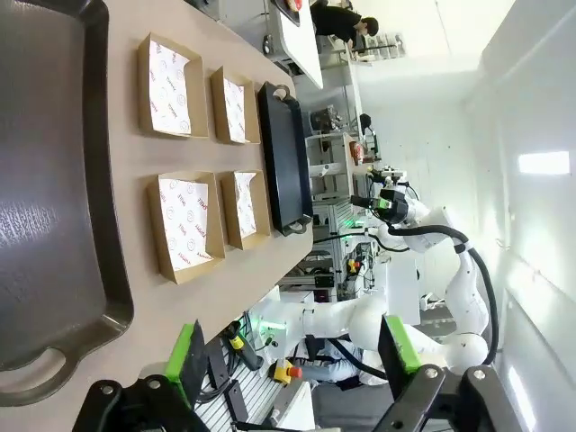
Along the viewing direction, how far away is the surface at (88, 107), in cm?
29.5 centimeters
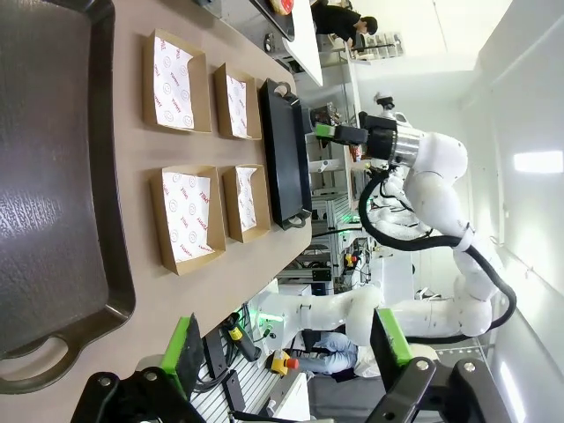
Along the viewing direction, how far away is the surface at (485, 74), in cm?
329.5 centimeters
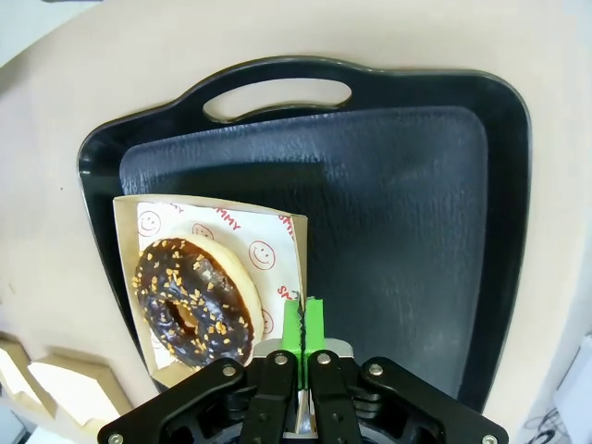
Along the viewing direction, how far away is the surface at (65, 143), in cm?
22.1 centimeters
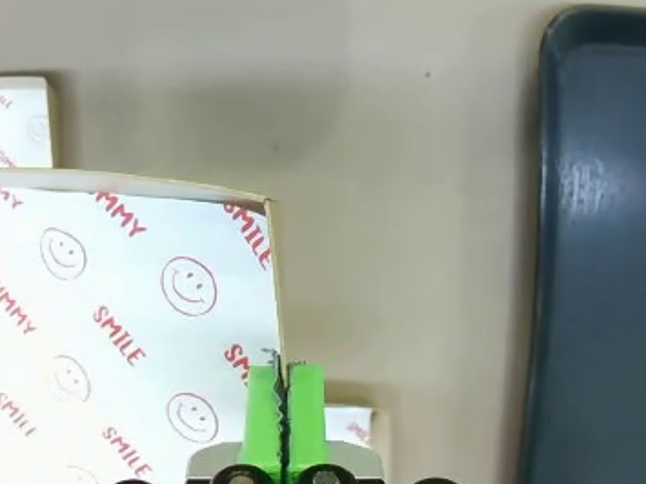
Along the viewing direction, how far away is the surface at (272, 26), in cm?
36.4 centimeters
